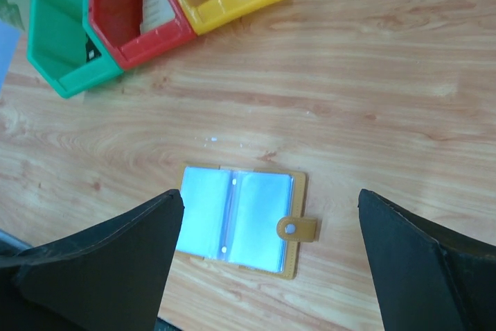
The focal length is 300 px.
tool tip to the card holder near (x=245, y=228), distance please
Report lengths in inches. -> Approx. 6.4 inches.
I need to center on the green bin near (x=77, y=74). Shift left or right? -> Left.
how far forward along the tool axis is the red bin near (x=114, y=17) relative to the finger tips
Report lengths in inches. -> Approx. 12.4 inches.
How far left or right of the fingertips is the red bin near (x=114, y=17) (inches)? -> Left: 7.9 inches.
